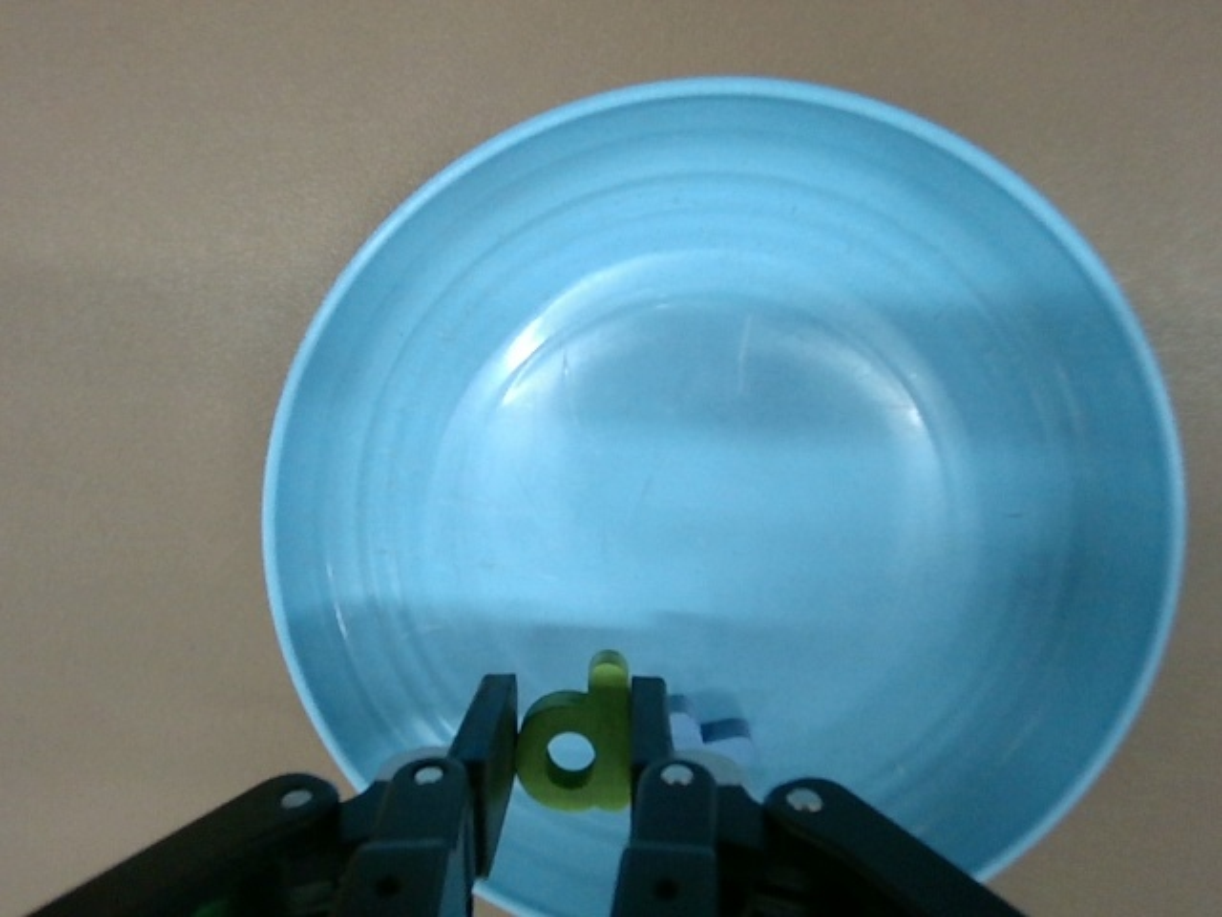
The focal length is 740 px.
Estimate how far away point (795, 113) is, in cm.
14.8
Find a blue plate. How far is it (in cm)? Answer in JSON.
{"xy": [380, 344], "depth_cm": 16.7}
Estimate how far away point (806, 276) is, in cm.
17.0
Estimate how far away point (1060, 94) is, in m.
0.164
